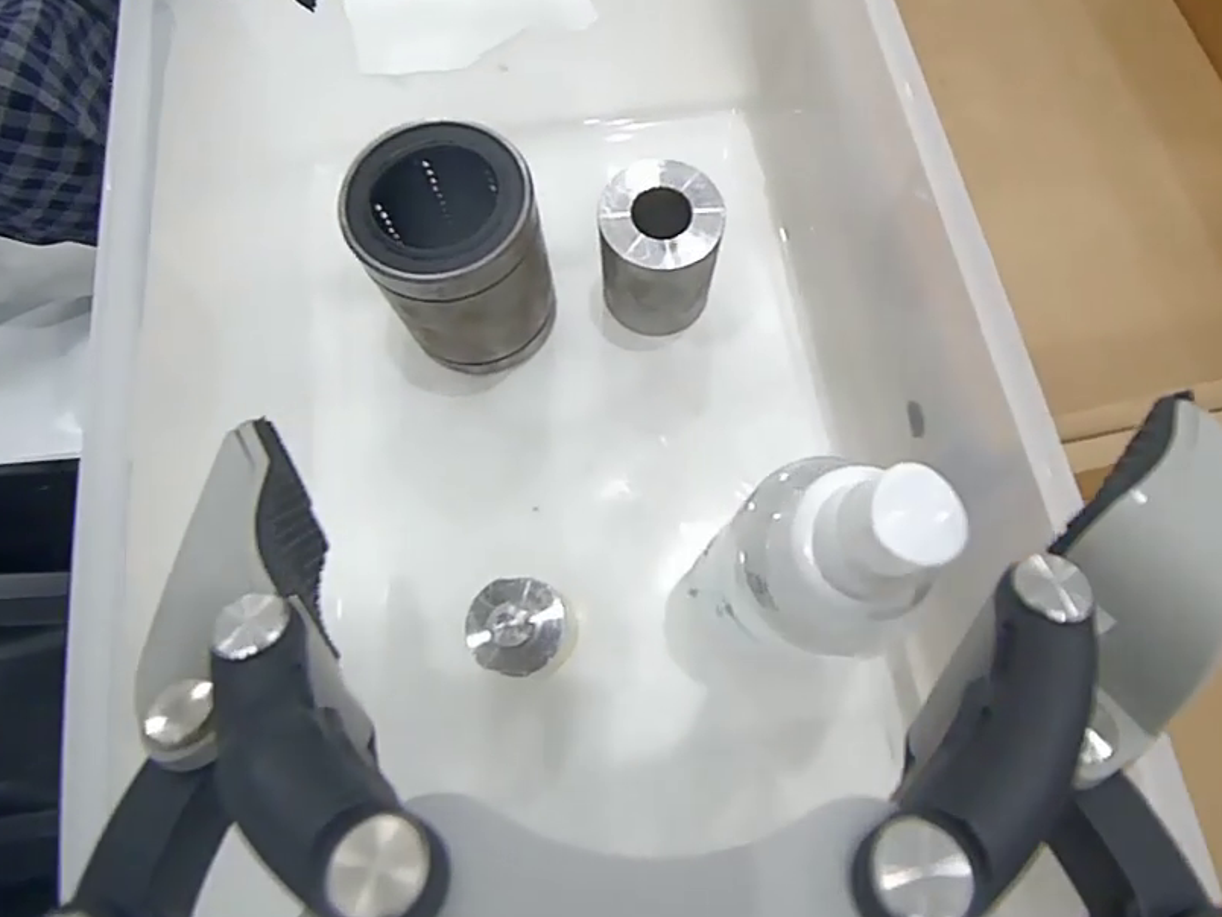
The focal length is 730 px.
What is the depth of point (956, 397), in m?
0.173
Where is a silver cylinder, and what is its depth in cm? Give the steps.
Position in the image: (435, 210)
Endpoints: (416, 125), (478, 372)
Size in the image = sqrt((478 - 416)^2 + (372 - 125)^2) = 255 px
Actual size ≈ 7.8 cm
Distance = focal length * actual size / size in the image = 730 * 7.8 / 255 = 22.3 cm
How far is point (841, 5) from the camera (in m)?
0.204
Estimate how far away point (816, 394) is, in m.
0.253
